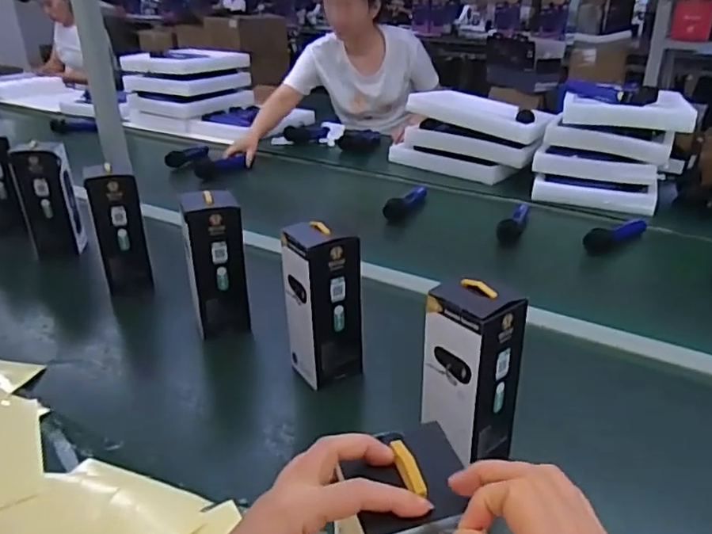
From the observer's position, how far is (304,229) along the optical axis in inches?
28.37

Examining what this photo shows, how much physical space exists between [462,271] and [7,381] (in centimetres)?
77.9

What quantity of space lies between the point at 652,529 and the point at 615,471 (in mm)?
90

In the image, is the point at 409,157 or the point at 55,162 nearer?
the point at 55,162

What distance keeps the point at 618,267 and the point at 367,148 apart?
0.992 metres

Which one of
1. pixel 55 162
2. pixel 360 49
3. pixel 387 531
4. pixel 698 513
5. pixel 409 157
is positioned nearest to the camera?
pixel 387 531

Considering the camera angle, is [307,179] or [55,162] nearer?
[55,162]

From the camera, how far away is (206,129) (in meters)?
2.141

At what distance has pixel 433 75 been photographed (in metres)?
2.063

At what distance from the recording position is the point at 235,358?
2.894ft

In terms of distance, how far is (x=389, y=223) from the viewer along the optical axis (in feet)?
4.359

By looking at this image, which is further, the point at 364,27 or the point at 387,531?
the point at 364,27

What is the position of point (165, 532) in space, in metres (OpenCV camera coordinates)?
(-0.193, 0.269, 0.598)

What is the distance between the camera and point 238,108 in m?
2.269

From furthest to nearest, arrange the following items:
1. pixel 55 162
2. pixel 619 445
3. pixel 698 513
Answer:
pixel 55 162 → pixel 619 445 → pixel 698 513

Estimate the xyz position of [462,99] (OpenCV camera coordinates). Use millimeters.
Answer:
(310, -484, 1639)

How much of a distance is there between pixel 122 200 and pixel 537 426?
76.5 centimetres

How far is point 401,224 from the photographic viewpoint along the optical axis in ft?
4.359

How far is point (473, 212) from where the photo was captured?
1340 mm

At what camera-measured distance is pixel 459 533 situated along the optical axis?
0.934 feet

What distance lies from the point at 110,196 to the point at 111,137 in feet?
1.482

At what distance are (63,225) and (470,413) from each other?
0.911 metres

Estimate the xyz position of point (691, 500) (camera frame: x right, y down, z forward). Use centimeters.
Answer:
(47.2, 32.9, 77.6)
